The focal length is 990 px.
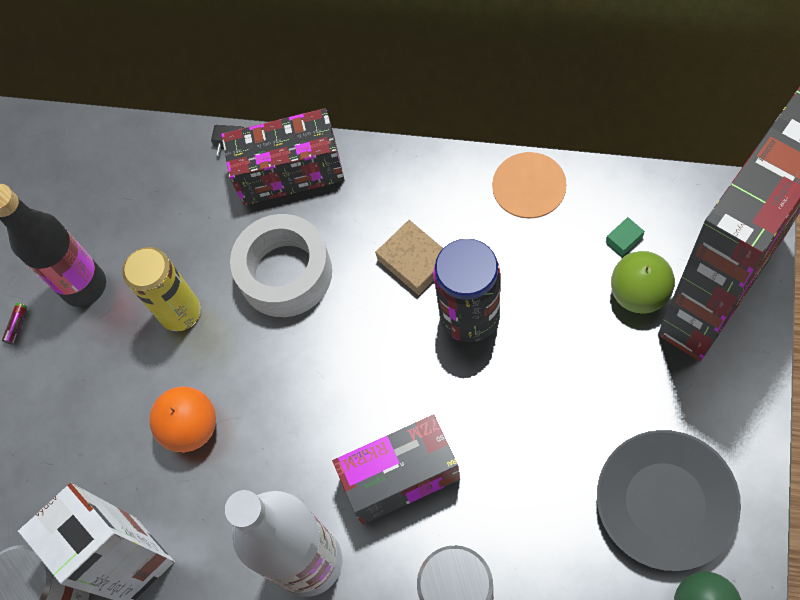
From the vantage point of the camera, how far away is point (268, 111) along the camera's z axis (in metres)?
1.559

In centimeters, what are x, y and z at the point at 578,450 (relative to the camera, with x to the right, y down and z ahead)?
(19.9, 16.8, 110.8)

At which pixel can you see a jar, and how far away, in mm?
(468, 289), 1040 mm

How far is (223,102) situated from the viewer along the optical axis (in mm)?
1556

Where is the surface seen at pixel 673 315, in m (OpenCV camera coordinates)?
(0.297, 0.017, 1.080)

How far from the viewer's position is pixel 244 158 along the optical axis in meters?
1.207

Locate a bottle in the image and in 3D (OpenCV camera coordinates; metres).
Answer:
(51, 251), at (-0.388, -0.054, 1.108)

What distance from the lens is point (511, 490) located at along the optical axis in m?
1.098

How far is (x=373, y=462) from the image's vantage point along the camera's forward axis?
1.053 metres

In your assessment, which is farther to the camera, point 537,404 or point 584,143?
point 584,143

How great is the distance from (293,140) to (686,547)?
64.8 centimetres

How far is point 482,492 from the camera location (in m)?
1.100

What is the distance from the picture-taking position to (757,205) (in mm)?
883

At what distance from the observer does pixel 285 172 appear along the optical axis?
3.995ft

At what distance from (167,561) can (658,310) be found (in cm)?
62.3

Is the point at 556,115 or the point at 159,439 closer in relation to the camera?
the point at 159,439

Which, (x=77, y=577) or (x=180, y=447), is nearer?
(x=77, y=577)

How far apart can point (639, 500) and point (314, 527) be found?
1.218 ft

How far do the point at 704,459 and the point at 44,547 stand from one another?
0.680 m
